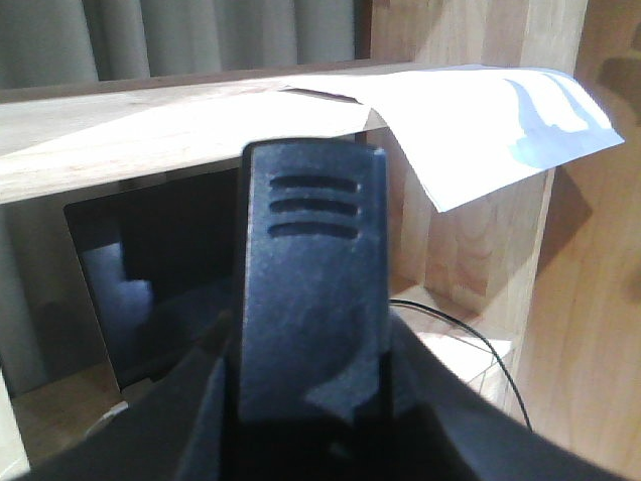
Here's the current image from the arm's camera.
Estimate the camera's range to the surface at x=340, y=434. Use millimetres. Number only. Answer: 94
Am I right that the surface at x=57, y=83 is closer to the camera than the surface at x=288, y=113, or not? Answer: No
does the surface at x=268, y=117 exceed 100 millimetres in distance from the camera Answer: Yes
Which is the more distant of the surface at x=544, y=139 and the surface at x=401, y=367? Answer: surface at x=544, y=139
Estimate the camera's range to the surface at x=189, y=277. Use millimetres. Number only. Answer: 596
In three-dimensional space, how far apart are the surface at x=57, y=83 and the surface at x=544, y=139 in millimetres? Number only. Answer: 522
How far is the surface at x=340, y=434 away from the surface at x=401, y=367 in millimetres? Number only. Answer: 17
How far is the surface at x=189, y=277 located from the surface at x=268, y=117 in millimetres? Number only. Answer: 320
